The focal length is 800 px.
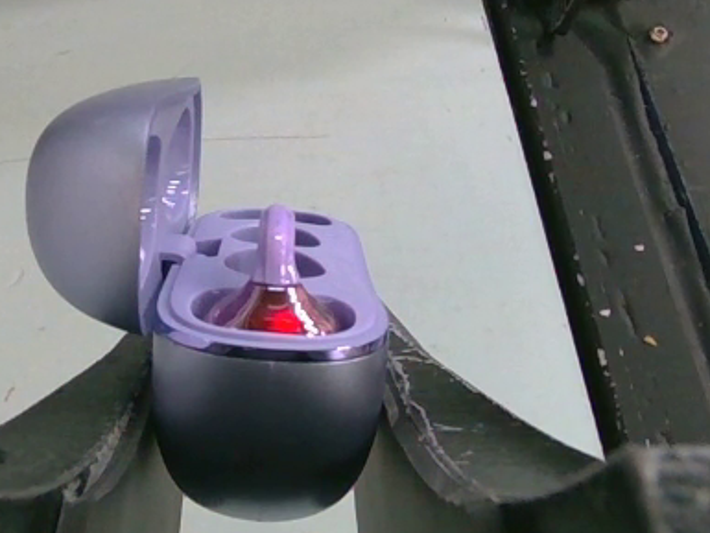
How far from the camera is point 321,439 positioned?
82 millimetres

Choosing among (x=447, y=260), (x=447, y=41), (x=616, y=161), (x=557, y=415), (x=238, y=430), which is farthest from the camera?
(x=447, y=41)

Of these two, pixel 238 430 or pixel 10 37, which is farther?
pixel 10 37

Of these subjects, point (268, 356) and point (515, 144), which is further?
point (515, 144)

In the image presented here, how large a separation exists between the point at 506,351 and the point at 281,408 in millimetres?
277

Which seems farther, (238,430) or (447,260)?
(447,260)

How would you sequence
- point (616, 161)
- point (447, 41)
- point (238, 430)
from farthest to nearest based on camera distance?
point (447, 41)
point (616, 161)
point (238, 430)

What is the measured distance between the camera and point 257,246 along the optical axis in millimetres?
102

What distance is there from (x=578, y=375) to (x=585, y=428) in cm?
2.3

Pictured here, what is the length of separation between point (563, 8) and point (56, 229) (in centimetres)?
38.7

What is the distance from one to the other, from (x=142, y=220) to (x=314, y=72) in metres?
0.329

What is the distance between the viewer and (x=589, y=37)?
432 millimetres

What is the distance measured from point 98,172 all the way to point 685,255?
332 mm

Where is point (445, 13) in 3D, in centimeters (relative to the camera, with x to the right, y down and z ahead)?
(5.0, -14.1, 43.8)

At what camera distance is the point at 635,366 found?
35.0 cm

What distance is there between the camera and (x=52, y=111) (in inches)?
15.47

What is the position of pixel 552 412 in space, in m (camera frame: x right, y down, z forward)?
(0.080, 0.060, 0.341)

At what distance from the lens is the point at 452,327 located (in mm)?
355

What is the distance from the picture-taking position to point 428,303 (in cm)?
36.0

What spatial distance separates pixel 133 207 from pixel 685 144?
0.362 m

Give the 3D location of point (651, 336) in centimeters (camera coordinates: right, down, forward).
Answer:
(12.7, 3.0, 35.7)

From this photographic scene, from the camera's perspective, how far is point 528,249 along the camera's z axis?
375 mm

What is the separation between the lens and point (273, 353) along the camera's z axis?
0.086 m
